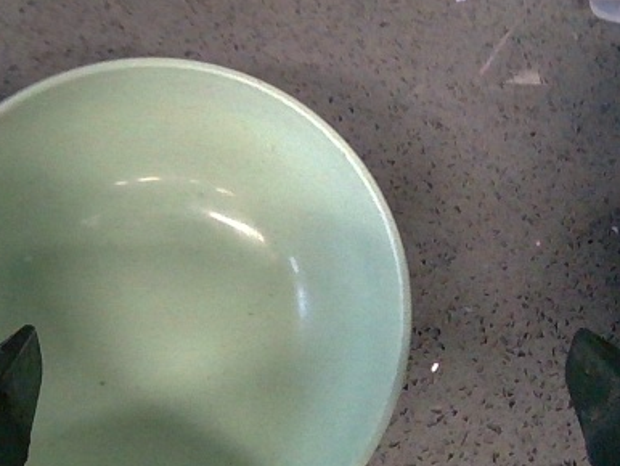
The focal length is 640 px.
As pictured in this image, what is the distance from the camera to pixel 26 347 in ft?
0.301

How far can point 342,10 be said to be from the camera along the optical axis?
0.784 feet

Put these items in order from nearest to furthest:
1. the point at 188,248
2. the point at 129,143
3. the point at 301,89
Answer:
the point at 129,143 < the point at 188,248 < the point at 301,89

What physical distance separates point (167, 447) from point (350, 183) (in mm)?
95

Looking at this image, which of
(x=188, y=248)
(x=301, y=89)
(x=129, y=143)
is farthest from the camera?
(x=301, y=89)

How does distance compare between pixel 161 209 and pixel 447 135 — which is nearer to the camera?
pixel 161 209

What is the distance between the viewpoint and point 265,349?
19.9 cm

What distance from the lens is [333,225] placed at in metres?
0.174

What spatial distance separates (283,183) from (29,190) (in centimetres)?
7.3

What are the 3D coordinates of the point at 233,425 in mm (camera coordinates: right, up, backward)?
(-23, -57, -191)

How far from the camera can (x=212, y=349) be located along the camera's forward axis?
197 mm

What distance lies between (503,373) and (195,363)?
0.095 m

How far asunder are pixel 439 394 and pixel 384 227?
72 mm

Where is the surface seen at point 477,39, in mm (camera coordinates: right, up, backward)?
(62, 72, -243)

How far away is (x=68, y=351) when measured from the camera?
0.190 metres

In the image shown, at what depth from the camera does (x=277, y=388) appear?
7.66 inches

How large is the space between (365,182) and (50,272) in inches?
4.13

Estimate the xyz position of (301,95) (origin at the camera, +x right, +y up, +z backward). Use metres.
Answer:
(-0.003, 0.049, -0.226)

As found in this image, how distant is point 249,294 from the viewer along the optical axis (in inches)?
7.99

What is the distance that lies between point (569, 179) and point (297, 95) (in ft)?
0.322

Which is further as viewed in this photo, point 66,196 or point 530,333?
point 530,333

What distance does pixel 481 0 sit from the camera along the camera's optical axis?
0.813 ft

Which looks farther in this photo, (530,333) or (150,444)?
(530,333)
